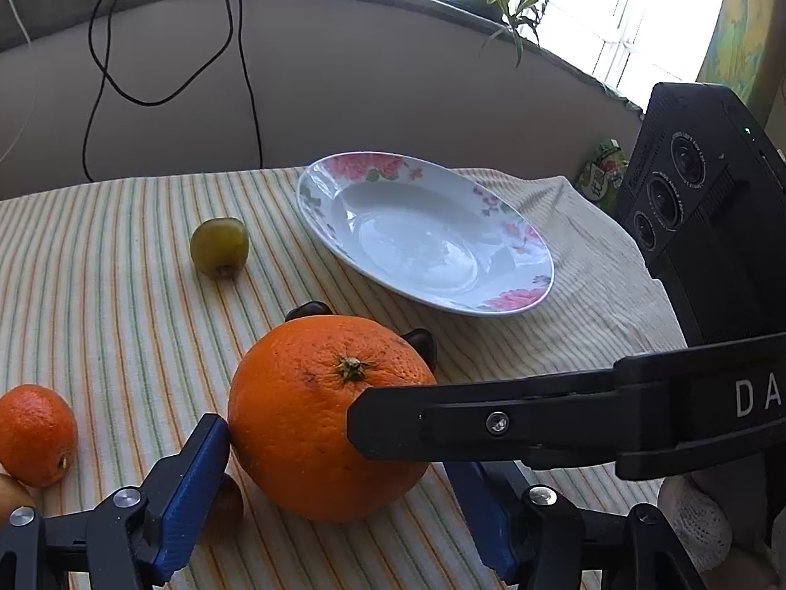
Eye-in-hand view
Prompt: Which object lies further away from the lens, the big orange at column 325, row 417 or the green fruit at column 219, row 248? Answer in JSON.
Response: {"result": "green fruit"}

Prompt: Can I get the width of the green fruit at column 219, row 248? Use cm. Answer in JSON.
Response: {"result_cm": 3.3}

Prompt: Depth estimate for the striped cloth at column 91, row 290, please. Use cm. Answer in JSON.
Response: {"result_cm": 18.1}

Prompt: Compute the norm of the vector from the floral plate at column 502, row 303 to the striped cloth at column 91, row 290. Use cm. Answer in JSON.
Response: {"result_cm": 22.5}

